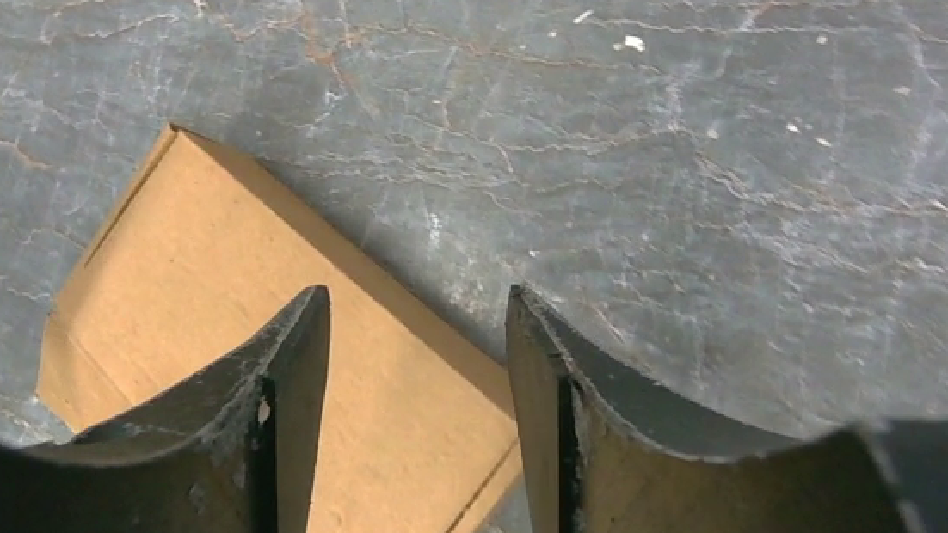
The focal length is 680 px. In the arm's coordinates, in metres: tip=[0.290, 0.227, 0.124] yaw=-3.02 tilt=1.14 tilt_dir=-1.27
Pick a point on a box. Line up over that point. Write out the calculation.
Box: pixel (209, 246)
Spot straight below the gripper: (523, 334)
Offset right in the picture: about -0.103 m
Offset up in the picture: about 0.032 m
Picture right, in the arm's axes = (cos(yaw), sin(yaw)) = (cos(-3.02), sin(-3.02)) = (-0.993, -0.121)
Picture up, in the arm's axes = (-sin(yaw), cos(yaw)) = (0.121, -0.993)
Move = offset right * picture right + offset up * picture up = -0.103 * (-0.993, -0.121) + 0.032 * (0.121, -0.993) = (0.106, -0.019) m
Target = tip + move = (0.290, 0.227) + (0.106, -0.019) = (0.396, 0.208) m
Length of the move = sqrt(0.106^2 + (-0.019)^2) = 0.108 m
Lined up before the move (within 0.02 m)? 0.108 >= 0.02, so no
